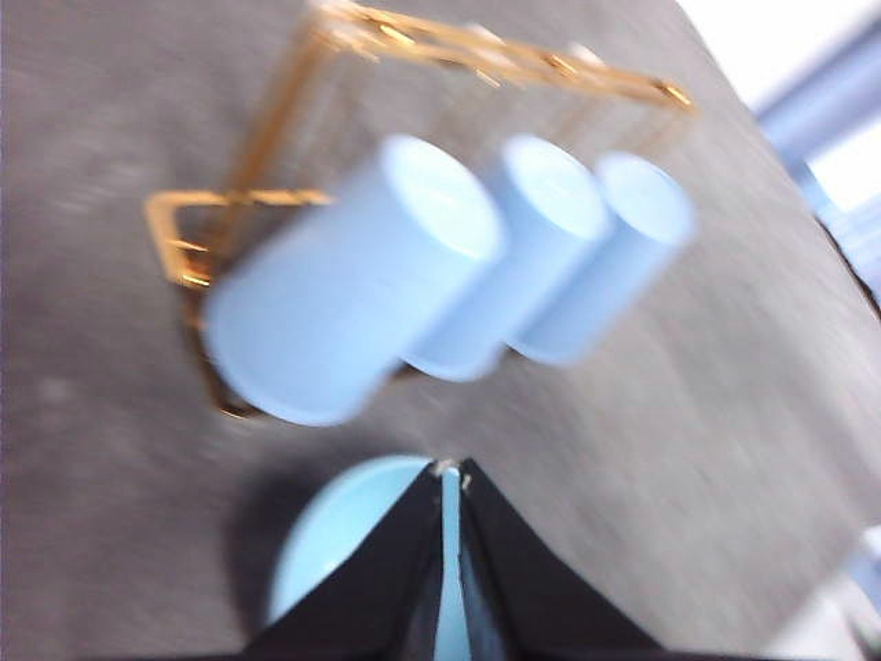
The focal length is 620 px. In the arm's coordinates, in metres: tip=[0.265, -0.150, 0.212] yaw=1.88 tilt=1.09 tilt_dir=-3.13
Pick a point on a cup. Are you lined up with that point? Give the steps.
Cup: at (310, 322)
Spot straight below the gripper: (221, 654)
Offset right in the image ≈ -0.013 m, after correcting for the viewing angle (in raw pixels, the point is right of the landing spot)
Offset up in the image ≈ 0.094 m
Image right, in the arm's axes = (cos(yaw), sin(yaw)) = (cos(1.88), sin(1.88)) = (-0.304, 0.953)
Image up, in the arm's axes = (-sin(yaw), cos(yaw)) = (-0.953, -0.304)
Move = offset right × image right + offset up × image up = -0.013 × (-0.304, 0.953) + 0.094 × (-0.953, -0.304) = (-0.086, -0.041) m
Goal = tip + move = (0.265, -0.150) + (-0.086, -0.041) = (0.179, -0.191) m
Distance to move = √((-0.086)² + (-0.041)²) = 0.095 m
Lined up (within 0.02 m)? 0.095 ≥ 0.02, so no
